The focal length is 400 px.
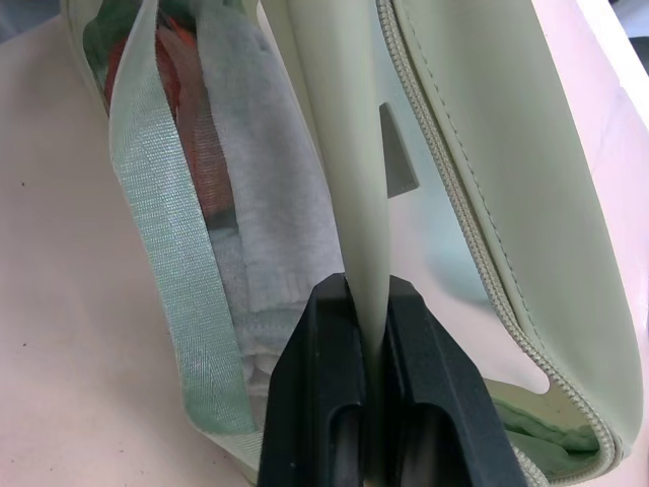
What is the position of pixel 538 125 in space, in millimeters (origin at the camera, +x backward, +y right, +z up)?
(-94, 51, 27)

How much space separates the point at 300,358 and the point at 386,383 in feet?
0.05

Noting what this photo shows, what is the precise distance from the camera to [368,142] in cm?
6.7

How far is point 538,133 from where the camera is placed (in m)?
0.09

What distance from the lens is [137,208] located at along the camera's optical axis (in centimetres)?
10.5

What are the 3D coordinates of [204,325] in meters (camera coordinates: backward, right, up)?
(-0.109, -0.032, -0.023)

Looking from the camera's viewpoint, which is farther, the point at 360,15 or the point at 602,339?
the point at 602,339

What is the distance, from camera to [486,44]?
9.1 centimetres

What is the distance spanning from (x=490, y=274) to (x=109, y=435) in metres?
0.15

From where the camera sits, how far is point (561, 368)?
3.74 inches

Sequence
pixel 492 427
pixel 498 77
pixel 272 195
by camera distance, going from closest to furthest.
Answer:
pixel 492 427 < pixel 498 77 < pixel 272 195

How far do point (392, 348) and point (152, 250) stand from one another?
0.07 meters

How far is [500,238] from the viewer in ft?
0.30

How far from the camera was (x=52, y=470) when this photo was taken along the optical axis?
5.47 inches

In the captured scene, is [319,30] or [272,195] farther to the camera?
[272,195]

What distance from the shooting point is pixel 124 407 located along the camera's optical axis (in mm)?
154

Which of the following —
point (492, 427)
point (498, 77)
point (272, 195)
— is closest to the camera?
point (492, 427)

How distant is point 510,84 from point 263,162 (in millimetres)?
76

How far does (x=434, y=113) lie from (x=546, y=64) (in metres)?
0.03

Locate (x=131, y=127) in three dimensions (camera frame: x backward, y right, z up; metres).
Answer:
(-0.106, -0.050, 0.030)

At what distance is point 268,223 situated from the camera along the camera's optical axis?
13.0 cm

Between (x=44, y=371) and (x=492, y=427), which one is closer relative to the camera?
(x=492, y=427)
